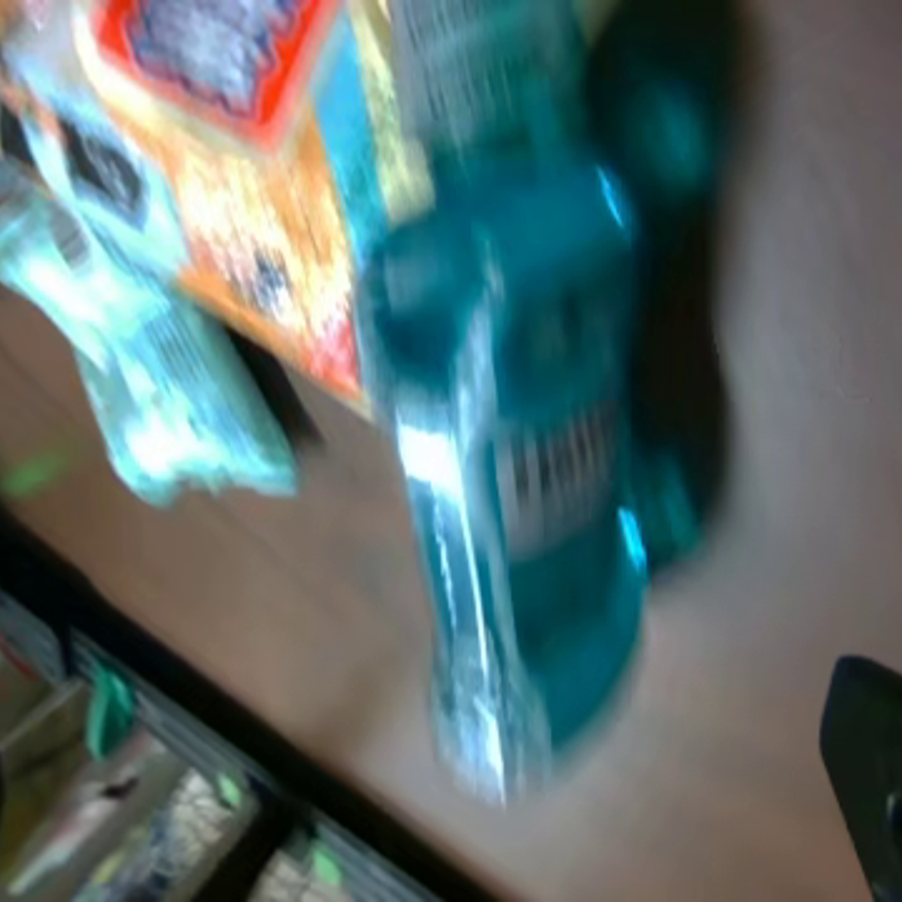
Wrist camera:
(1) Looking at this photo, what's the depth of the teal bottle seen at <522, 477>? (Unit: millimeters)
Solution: about 158 mm
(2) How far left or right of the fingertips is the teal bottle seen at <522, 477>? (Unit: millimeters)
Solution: 27 mm right
